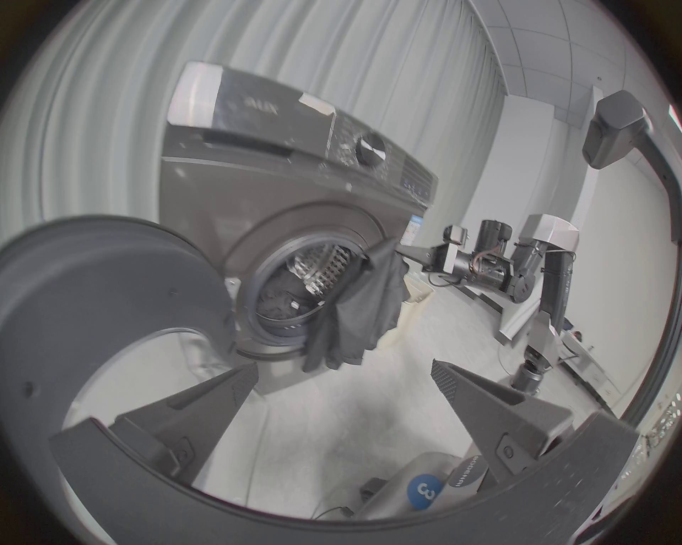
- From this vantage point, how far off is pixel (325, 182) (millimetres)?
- 276 mm
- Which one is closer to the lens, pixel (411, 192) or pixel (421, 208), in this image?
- pixel (411, 192)
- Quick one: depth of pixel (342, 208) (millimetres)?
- 339 mm
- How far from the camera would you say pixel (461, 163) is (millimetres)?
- 1364 mm
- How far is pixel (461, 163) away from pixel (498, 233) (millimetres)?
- 1690 mm
